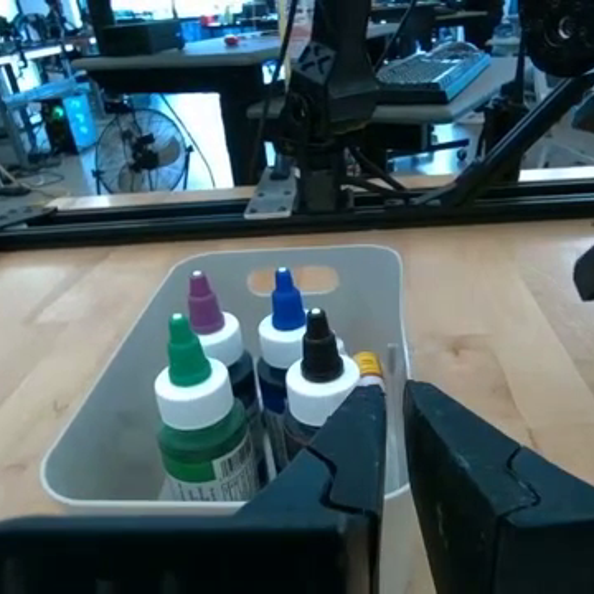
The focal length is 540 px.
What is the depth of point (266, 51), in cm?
89.2
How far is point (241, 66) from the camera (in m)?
0.899
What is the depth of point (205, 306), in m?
0.217
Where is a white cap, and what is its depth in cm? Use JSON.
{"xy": [195, 406], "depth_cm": 19.1}
